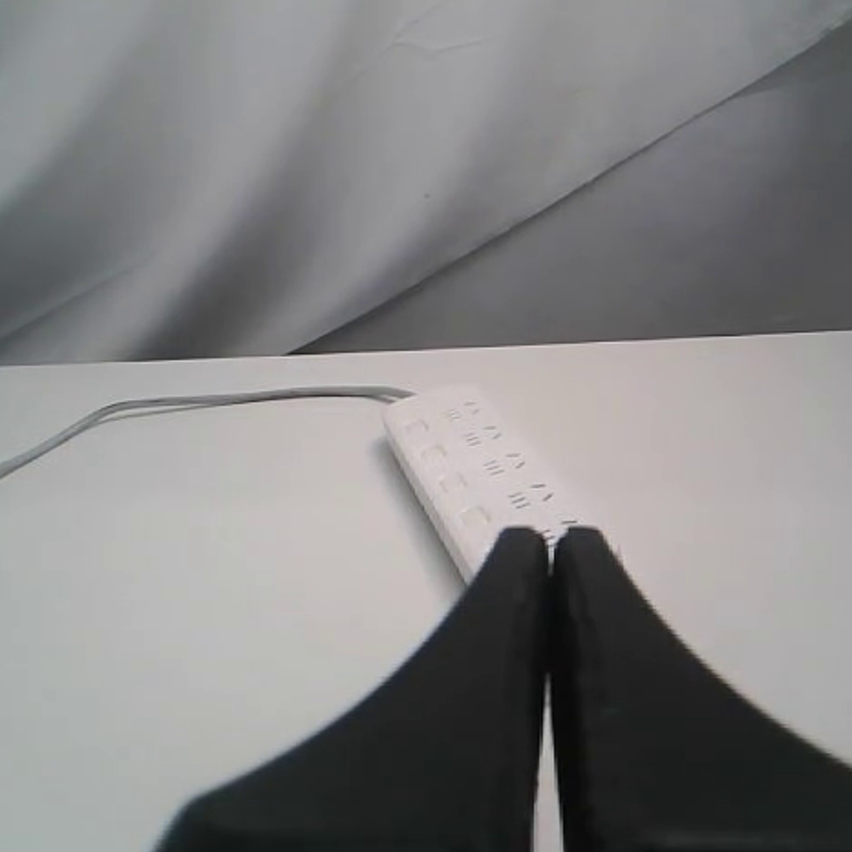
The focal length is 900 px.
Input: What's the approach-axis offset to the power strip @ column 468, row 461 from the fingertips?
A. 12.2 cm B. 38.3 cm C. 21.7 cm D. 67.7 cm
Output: B
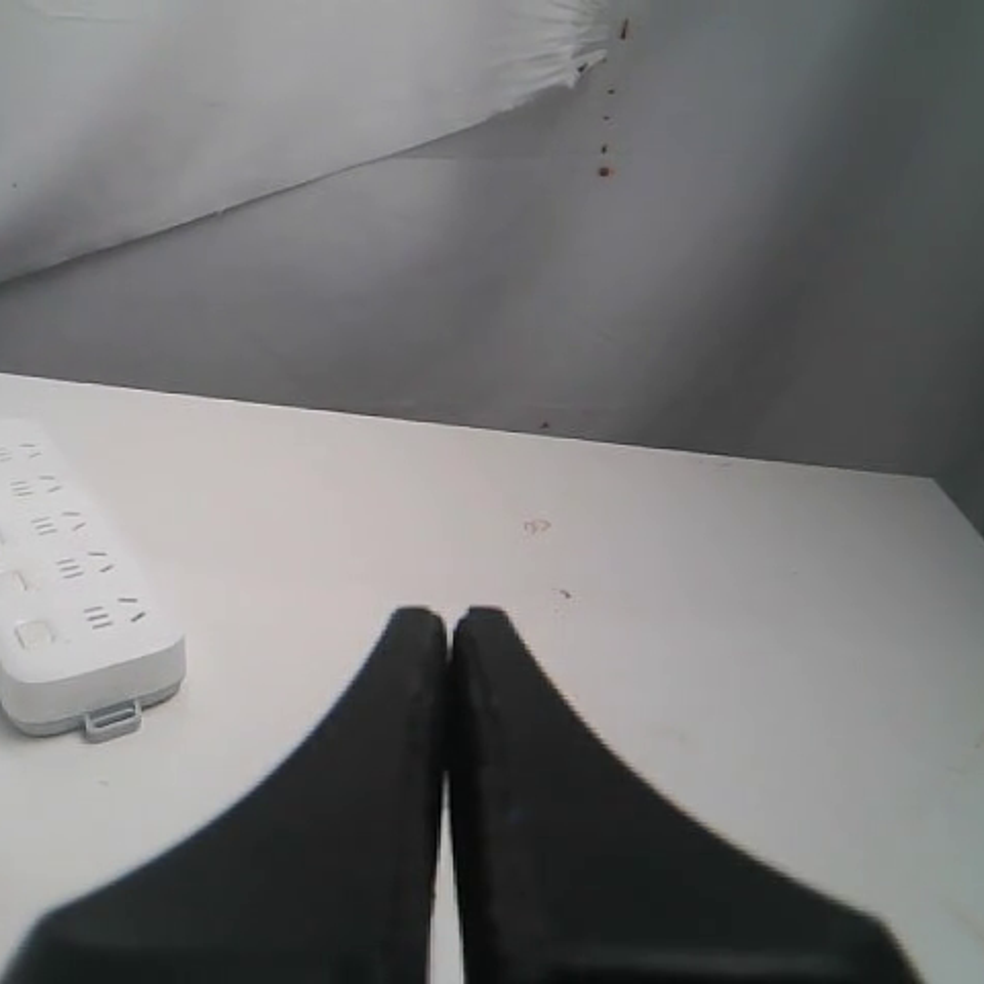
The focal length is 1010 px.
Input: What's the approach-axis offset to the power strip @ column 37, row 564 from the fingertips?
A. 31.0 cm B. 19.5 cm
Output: A
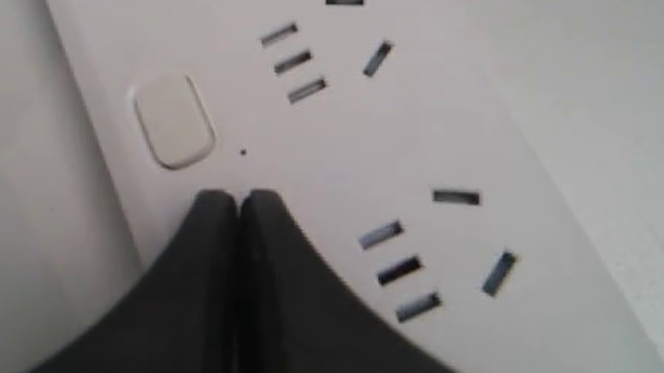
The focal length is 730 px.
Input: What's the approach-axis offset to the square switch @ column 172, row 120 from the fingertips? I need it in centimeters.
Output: 2.3 cm.
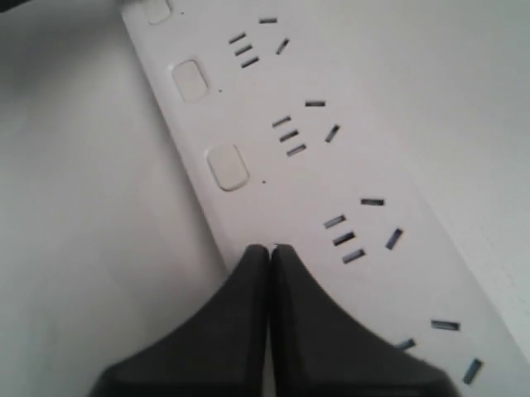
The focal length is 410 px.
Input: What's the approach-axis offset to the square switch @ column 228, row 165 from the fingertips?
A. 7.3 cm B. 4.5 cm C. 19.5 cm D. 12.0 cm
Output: B
